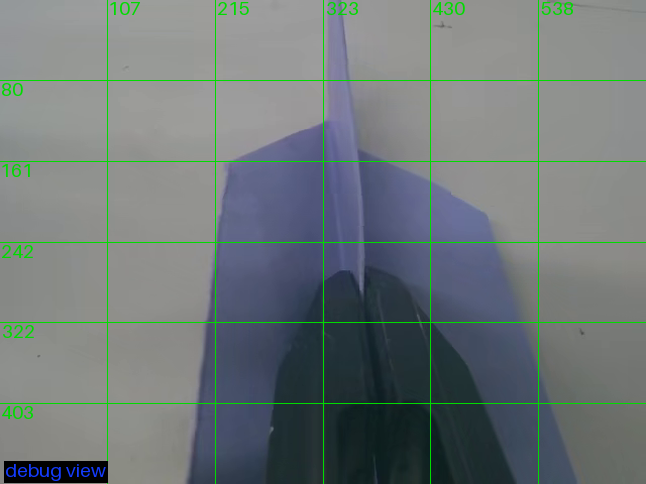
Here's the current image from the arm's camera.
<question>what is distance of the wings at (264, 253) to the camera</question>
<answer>About 10.3 centimeters from the camera.</answer>
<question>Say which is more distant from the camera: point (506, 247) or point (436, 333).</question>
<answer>Point (506, 247), I'd say.</answer>
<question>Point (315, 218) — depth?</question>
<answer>Somewhere near 10.9 centimeters.</answer>
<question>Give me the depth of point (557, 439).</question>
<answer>Maybe 8.4 centimeters.</answer>
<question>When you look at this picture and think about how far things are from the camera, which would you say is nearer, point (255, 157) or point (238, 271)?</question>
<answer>Point (238, 271), it seems.</answer>
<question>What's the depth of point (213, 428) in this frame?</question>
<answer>Point (213, 428) sits about 7.9 centimeters away.</answer>
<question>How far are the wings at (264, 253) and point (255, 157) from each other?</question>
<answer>I'd say 4.1 centimeters.</answer>
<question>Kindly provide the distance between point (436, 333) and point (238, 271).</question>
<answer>roughly 5.2 centimeters</answer>
